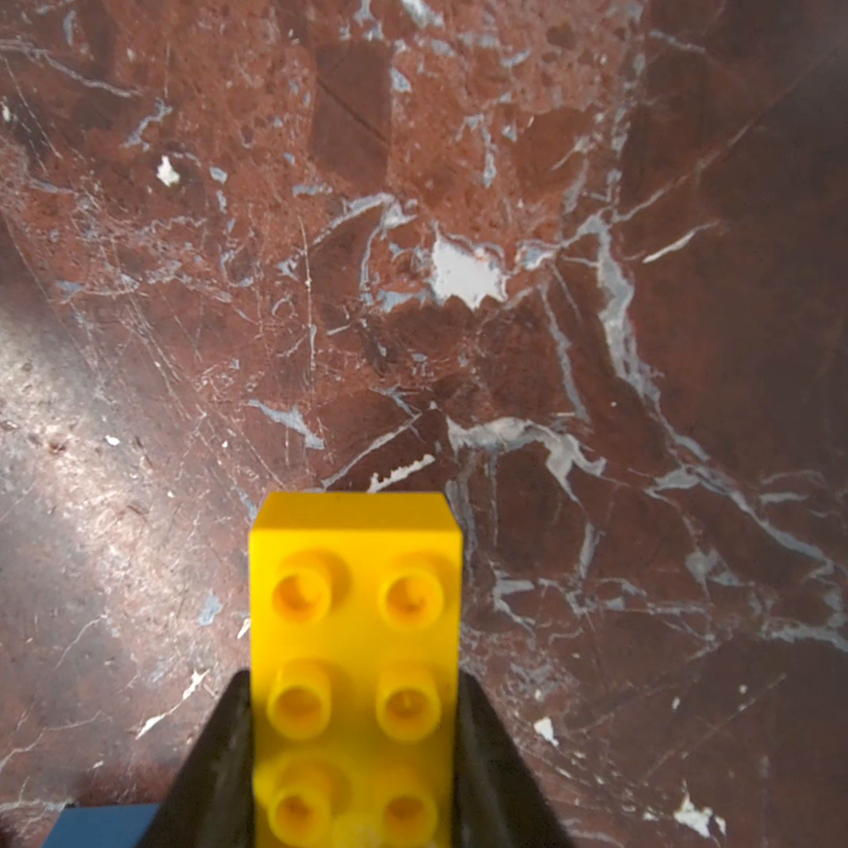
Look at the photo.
Operator: Euclidean distance, fingertips → the long yellow brick at (353, 594)?
Robot: about 25 millimetres
